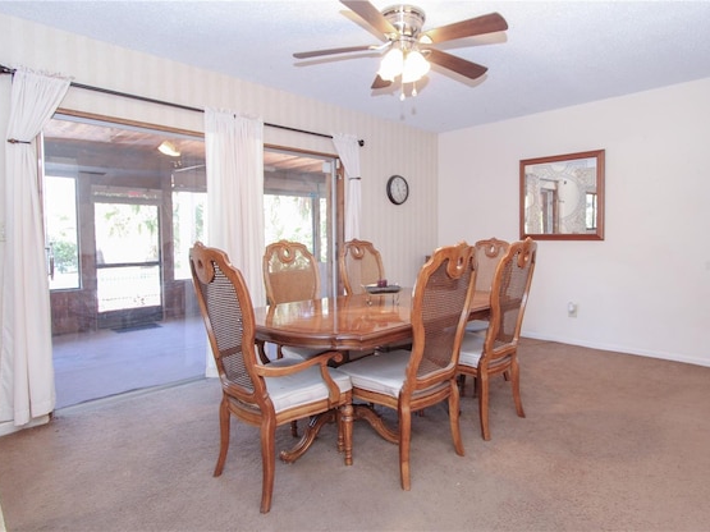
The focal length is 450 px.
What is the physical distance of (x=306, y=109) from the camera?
4.34 metres

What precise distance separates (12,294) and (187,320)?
1.32 metres

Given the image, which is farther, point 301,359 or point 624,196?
point 624,196

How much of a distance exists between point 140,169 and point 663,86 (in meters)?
4.51

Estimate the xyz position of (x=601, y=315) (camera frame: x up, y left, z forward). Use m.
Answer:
(-0.49, -2.47, 4.64)

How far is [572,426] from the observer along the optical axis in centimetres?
274

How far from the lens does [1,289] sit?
8.70 ft

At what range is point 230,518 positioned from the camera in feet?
6.06

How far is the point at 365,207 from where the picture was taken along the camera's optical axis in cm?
497

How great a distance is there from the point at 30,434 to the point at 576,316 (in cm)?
480

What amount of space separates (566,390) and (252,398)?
2.48m

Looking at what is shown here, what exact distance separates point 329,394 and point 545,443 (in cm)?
129

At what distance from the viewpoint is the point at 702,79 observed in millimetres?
3942

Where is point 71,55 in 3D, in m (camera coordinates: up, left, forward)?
(1.37, 1.85, 2.90)

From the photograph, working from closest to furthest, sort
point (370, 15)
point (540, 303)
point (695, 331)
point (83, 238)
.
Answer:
point (370, 15) < point (83, 238) < point (695, 331) < point (540, 303)

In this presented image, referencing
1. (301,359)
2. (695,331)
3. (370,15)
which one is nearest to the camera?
(370,15)

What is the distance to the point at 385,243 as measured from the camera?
520 centimetres

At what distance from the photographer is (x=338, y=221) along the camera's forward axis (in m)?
4.78

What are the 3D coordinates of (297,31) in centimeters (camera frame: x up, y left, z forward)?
(151, 37, 291)

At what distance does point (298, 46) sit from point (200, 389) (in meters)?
2.62

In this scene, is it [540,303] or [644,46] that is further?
[540,303]

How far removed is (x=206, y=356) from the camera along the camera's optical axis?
3.74 m

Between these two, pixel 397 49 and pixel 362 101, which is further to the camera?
pixel 362 101
